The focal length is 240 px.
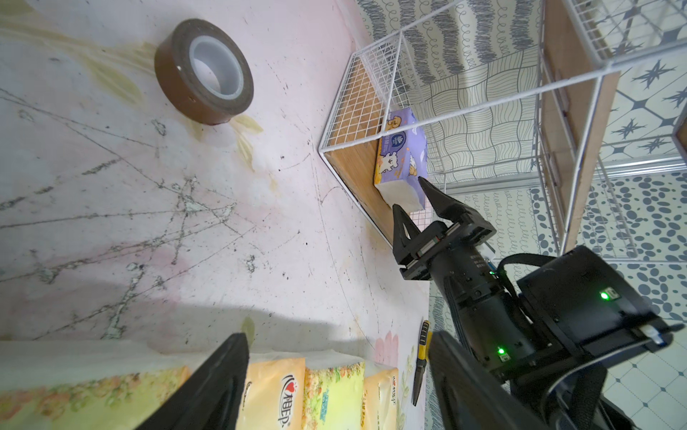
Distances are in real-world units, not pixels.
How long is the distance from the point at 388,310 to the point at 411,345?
0.142m

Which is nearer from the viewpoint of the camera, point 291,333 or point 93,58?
point 93,58

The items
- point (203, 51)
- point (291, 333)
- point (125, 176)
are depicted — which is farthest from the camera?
point (291, 333)

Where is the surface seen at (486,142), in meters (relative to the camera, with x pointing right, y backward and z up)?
(0.399, -0.652, 0.171)

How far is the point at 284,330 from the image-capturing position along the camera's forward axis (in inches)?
8.91

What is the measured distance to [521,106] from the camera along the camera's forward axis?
1.806ft

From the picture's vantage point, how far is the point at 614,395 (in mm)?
464

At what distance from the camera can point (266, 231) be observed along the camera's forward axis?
0.219 meters

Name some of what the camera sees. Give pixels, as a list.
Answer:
- brown tape roll [205,71]

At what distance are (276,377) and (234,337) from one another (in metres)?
0.092

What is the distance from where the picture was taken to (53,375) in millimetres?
85

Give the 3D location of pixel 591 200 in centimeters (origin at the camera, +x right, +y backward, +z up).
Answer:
(65.9, -62.7, 2.3)

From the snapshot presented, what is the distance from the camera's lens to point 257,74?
0.224 metres

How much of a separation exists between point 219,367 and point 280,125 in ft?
0.693

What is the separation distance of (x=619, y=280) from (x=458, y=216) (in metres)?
0.121

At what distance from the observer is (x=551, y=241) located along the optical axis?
0.631m

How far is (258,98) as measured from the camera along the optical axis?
22.3 cm

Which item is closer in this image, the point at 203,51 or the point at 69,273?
the point at 69,273
